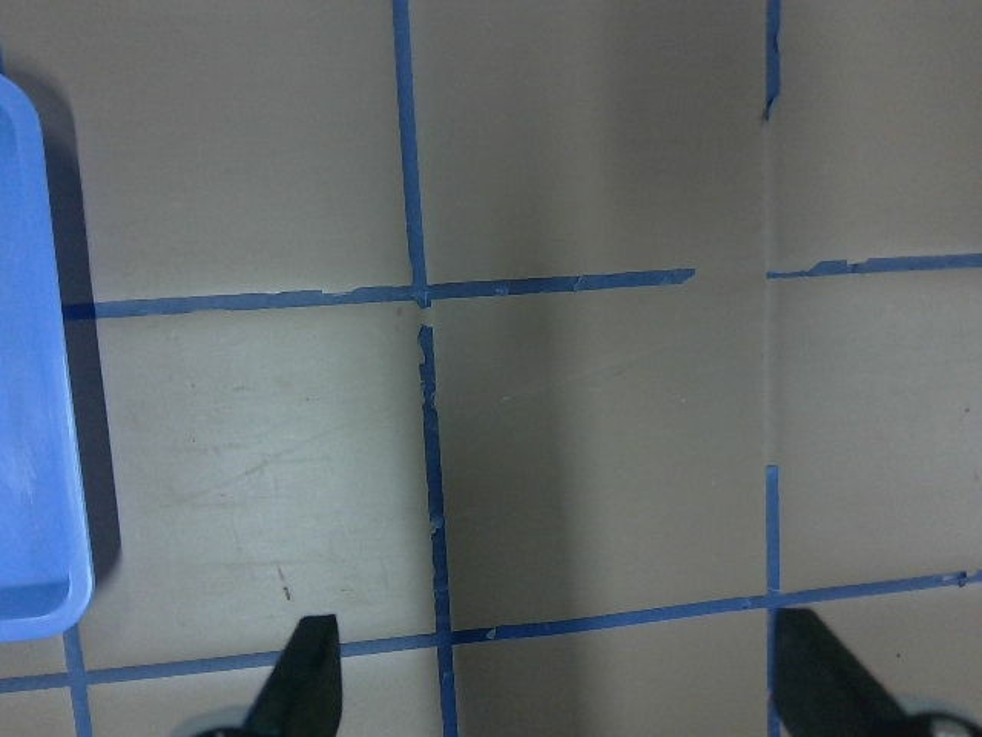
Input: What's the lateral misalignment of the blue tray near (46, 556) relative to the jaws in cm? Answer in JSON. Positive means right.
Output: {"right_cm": -29.8}
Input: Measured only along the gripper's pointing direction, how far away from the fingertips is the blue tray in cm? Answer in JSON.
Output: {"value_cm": 27.7}
